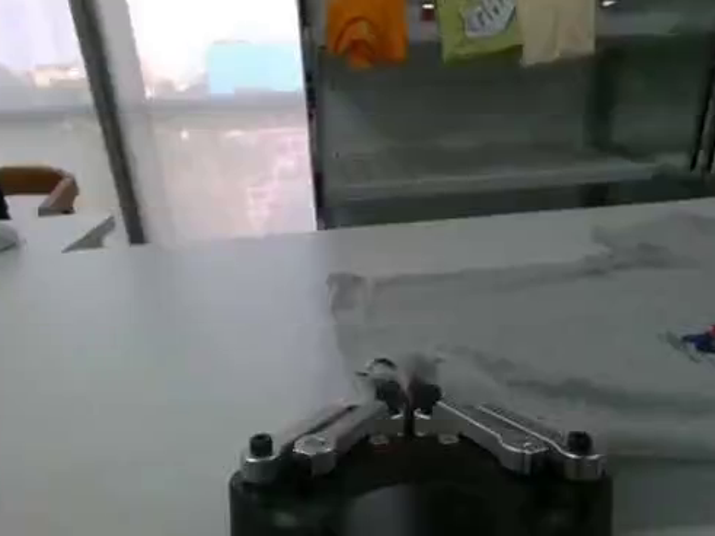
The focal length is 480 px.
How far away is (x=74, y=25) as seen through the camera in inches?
62.62

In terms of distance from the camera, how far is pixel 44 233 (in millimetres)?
755

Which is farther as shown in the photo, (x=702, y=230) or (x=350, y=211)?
(x=350, y=211)

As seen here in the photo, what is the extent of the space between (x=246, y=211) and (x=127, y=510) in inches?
64.21

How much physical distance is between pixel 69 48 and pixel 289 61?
2.379 ft

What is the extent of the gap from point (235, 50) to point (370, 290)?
1.430 meters

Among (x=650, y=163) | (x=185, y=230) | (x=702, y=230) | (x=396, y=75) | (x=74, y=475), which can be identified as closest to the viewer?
(x=74, y=475)

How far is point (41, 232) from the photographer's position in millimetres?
765

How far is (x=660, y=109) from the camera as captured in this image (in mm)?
1523

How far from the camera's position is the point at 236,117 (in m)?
1.703

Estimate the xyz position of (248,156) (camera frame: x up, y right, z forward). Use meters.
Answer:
(0.401, -0.391, 1.751)

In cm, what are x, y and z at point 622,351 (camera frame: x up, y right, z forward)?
(-6.2, 19.6, 34.6)

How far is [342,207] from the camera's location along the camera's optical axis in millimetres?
1591

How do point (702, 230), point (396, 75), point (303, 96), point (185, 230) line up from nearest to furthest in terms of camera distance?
point (702, 230), point (396, 75), point (303, 96), point (185, 230)

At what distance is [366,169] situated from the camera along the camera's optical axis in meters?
1.374

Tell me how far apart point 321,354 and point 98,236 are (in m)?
0.564

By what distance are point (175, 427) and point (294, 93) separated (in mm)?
1532

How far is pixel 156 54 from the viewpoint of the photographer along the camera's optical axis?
1.628m

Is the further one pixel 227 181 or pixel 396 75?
pixel 227 181

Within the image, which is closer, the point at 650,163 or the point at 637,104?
the point at 650,163

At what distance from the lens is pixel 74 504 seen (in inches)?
10.32

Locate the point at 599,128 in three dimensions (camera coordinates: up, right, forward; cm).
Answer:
(46.0, 80.1, 155.6)

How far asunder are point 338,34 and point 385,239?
668 mm
